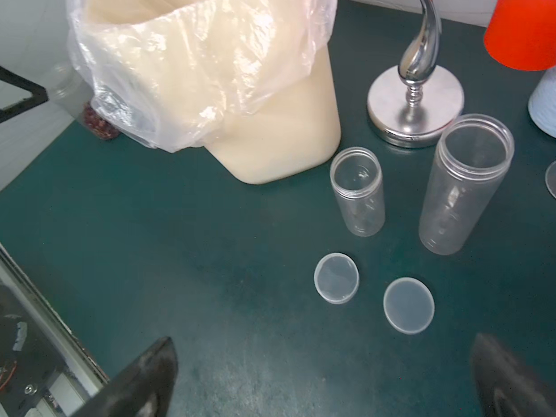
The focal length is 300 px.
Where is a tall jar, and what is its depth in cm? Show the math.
Pixel: (485, 155)
Edges: (431, 169), (490, 198)
Size in pixels = sqrt((490 - 431)**2 + (198 - 169)**2) = 66 px
Physical size ~ 5.6 cm
Distance = focal length * physical size / size in pixels = 300 * 5.6 / 66 = 25.5 cm
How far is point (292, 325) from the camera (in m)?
0.365
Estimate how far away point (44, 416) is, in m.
0.364
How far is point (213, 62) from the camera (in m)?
0.249
